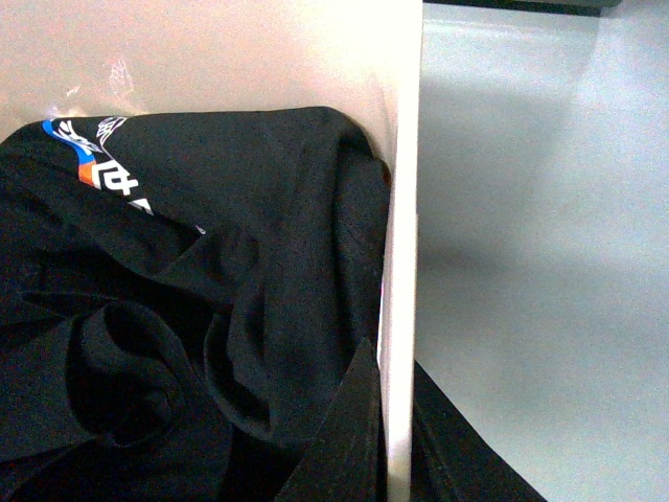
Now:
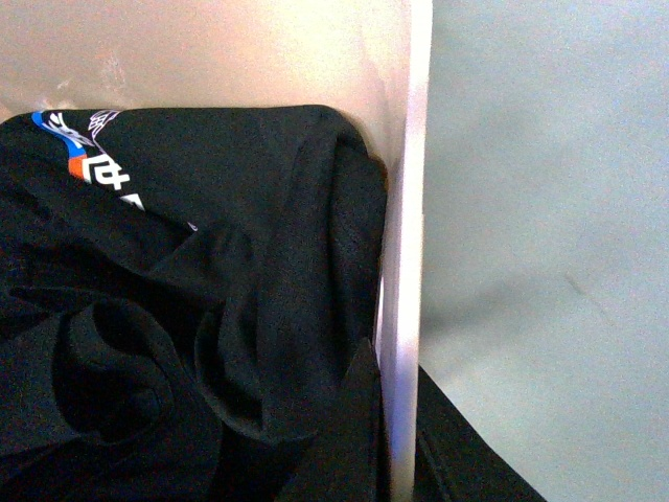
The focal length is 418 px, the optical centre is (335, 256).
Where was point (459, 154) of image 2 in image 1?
[460, 135]
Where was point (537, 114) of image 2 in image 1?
[540, 94]
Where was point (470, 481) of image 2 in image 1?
on the gripper
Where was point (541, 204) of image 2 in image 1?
[544, 188]
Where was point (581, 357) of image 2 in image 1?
[582, 343]
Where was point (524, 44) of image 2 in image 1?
[527, 20]
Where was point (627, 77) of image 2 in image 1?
[633, 57]
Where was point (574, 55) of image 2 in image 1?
[579, 33]
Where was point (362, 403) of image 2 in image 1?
on the gripper
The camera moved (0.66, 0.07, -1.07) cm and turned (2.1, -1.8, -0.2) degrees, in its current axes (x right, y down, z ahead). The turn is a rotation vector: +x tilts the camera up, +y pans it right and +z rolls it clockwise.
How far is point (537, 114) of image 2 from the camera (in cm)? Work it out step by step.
Same point in image 1: (540, 94)
Lens distortion: small
Without the rotation = (540, 94) rotated by (-2.1, 1.8, 0.2) degrees = (554, 110)
Shift in x = 554 - 537 = 17 px
Pixels from centre = 554 - 335 = 219 px
Depth = (focal length · move right - pixels from centre · move ahead) / shift = (418 · 0.66 - 219 · (-1.07)) / 17 = (275.88 - (-234.33)) / 17 = 510.21 / 17 = 30.0 cm
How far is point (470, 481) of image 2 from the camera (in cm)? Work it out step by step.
Same point in image 1: it moves with the camera, so can't triangulate
Depth by eye ≈ 6.1 cm
